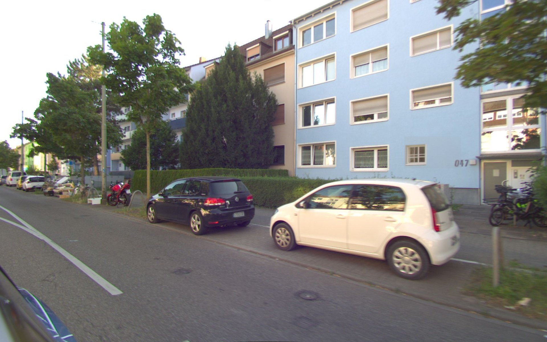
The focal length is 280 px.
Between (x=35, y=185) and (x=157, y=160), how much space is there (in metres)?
11.4

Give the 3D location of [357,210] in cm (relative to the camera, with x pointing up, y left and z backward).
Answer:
(-66, -149, -477)

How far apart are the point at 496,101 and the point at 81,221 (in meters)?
18.6

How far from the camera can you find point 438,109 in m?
14.1

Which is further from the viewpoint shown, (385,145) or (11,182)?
(11,182)

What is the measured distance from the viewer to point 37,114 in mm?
23827

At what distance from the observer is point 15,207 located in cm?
1322

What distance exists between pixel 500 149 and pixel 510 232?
754 centimetres

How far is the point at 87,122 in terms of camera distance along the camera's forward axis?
52.3ft

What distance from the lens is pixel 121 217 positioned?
10.2 metres

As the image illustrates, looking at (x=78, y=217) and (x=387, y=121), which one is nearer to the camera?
(x=78, y=217)

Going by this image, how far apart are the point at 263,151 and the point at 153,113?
9226 mm

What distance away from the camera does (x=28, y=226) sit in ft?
27.0

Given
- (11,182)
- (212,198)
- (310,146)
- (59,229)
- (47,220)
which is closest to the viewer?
(212,198)

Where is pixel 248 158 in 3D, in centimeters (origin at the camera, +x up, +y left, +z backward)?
(75, 140, -1893)

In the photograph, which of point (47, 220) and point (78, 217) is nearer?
point (47, 220)

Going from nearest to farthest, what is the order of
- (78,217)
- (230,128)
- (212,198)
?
(212,198) < (78,217) < (230,128)

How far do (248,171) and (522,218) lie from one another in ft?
41.6

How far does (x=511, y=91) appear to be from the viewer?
12.5 m

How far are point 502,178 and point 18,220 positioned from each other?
62.5ft

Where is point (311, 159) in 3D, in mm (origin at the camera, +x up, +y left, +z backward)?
(711, -2909, -19517)

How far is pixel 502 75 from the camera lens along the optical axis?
3907mm

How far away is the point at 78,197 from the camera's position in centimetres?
1693
